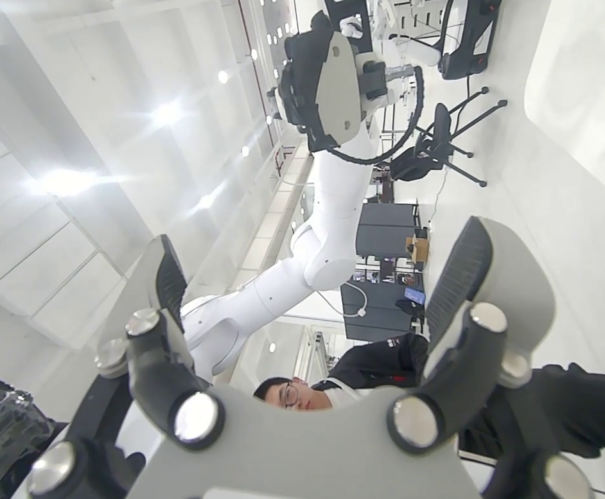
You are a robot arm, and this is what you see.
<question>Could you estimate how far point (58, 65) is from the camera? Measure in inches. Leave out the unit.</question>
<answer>115.0</answer>
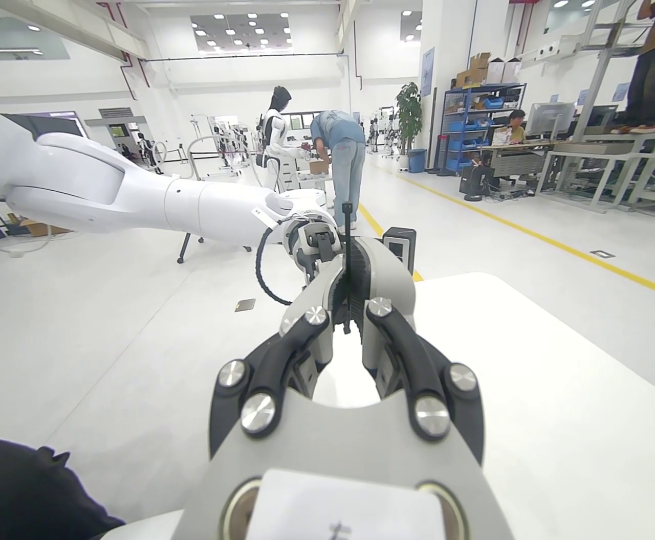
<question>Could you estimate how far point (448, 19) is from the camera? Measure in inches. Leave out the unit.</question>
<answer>148.7</answer>
